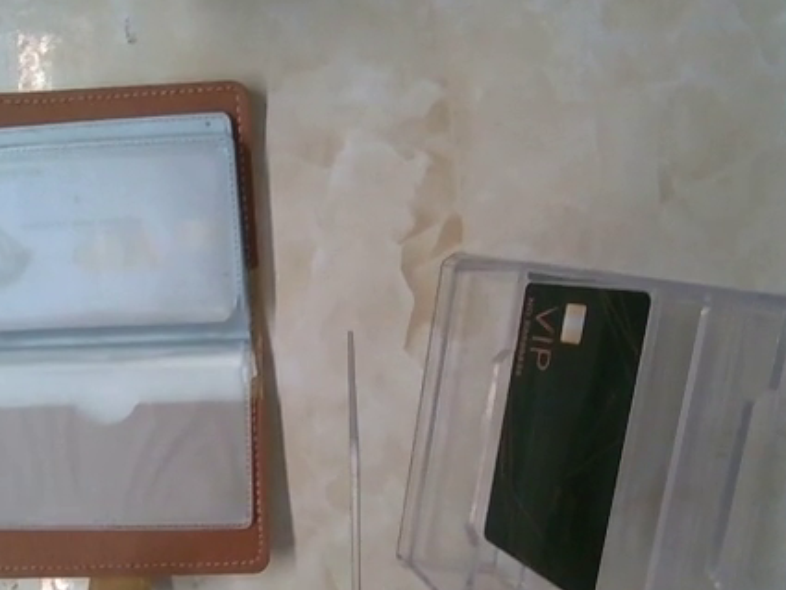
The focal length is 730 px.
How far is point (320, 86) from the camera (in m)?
0.232
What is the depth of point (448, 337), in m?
0.241
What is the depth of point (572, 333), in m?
0.209
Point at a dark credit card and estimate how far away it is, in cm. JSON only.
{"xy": [579, 346], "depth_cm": 20.5}
